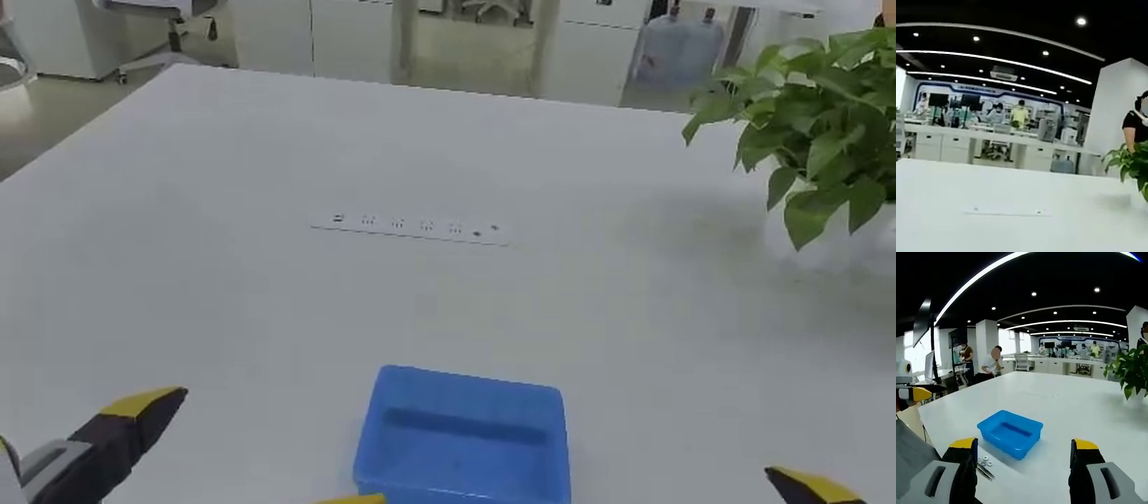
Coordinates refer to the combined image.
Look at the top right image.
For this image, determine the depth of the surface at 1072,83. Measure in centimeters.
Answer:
Roughly 567.6 cm.
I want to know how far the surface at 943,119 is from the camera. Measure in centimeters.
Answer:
Depth: 540.5 cm.
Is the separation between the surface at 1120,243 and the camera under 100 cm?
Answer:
Yes
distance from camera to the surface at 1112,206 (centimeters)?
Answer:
Maybe 71.0 cm.
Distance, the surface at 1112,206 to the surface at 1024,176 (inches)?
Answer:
Around 18.6 in, point to point.
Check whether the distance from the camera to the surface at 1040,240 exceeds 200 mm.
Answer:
Yes
